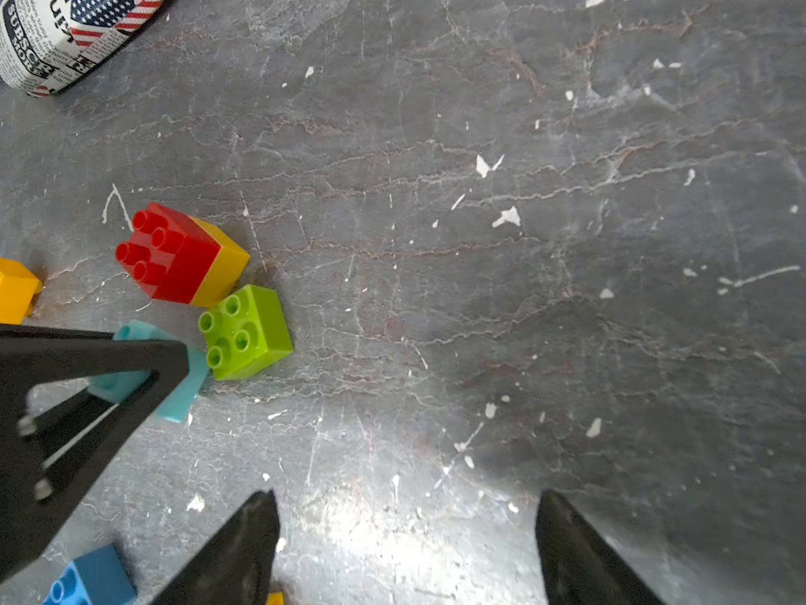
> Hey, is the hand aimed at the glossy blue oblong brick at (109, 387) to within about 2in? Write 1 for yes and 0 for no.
0
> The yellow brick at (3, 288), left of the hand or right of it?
Left, as far as I can tell.
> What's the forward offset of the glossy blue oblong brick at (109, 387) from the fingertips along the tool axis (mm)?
About 58mm.
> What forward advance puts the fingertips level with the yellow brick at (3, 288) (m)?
The yellow brick at (3, 288): 0.15m.
